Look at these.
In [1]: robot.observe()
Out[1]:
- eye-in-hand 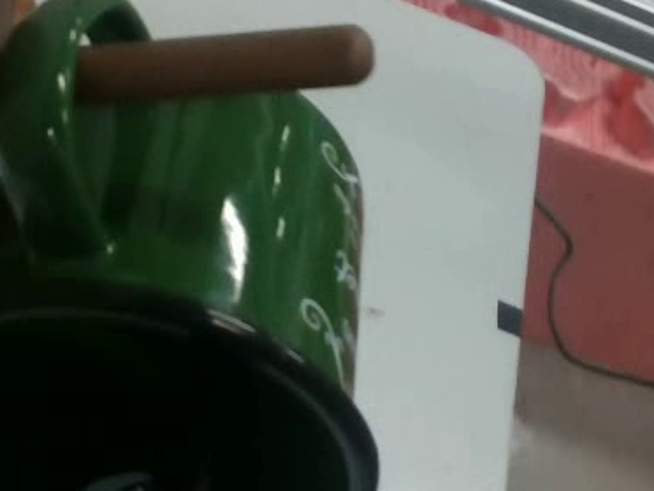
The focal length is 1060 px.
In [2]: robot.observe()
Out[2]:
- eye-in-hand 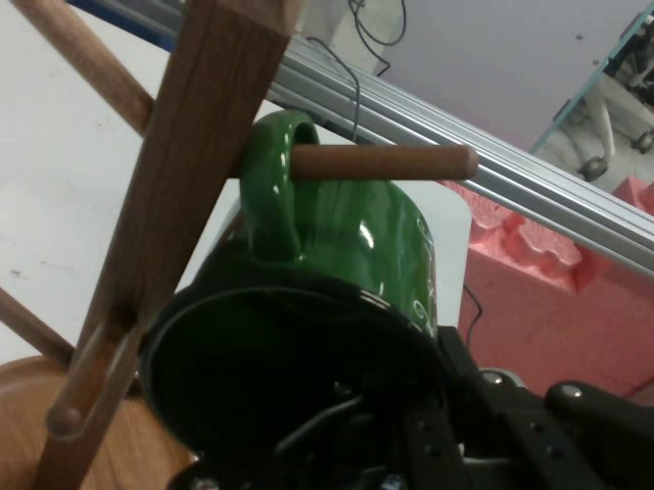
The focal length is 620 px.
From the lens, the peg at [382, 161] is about 147 mm away.
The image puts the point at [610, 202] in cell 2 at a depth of 866 mm.
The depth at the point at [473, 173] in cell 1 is 587 mm.
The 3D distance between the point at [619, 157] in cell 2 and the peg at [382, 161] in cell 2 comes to 2260 mm.
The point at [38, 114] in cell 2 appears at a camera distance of 520 mm.
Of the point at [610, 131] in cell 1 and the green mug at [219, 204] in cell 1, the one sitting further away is the point at [610, 131] in cell 1.
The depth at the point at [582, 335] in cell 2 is 1067 mm.
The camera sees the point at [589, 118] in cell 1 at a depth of 1018 mm.
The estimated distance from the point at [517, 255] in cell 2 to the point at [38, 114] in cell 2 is 739 mm.
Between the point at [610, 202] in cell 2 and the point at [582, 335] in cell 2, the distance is 296 mm.
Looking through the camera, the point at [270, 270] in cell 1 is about 174 mm away.
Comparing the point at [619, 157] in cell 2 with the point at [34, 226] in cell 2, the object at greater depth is the point at [619, 157] in cell 2.
